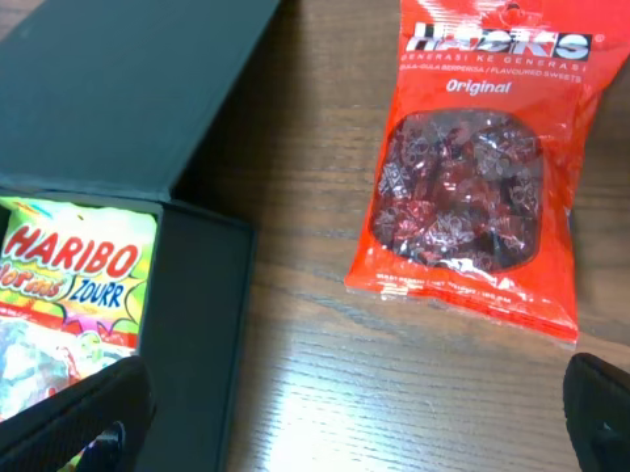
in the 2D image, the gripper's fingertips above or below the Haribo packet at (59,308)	Below
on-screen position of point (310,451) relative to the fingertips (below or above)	Below
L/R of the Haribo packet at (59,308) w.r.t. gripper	Left
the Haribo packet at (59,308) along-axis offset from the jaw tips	0.140 meters
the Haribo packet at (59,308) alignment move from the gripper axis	Left: 0.176 meters / down: 0.075 meters
